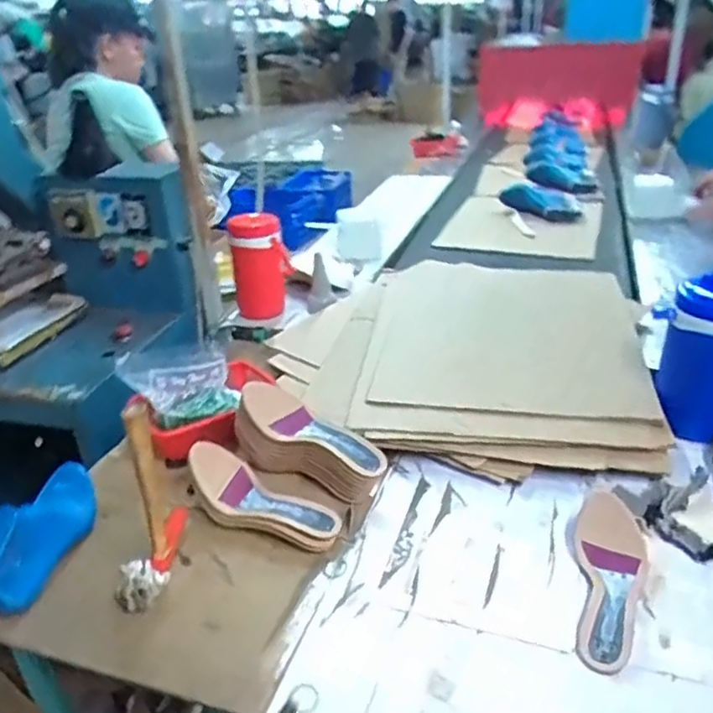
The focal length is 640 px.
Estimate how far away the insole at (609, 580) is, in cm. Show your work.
Edge pixels: (607, 490), (613, 674)
Physical size ≈ 21.0 cm
Size in the image = √((613 − 607)² + (674 − 490)²) = 184 px
Distance from the camera = focal length × physical size ÷ size in the image = 640 × 21.0 ÷ 184 = 73.0 cm
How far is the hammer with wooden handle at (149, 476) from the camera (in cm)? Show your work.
Edge pixels: (145, 400), (137, 613)
Physical size ≈ 25.0 cm
Size in the image = √((145 − 137)² + (613 − 400)²) = 213 px
Distance from the camera = focal length × physical size ÷ size in the image = 640 × 25.0 ÷ 213 = 75.1 cm
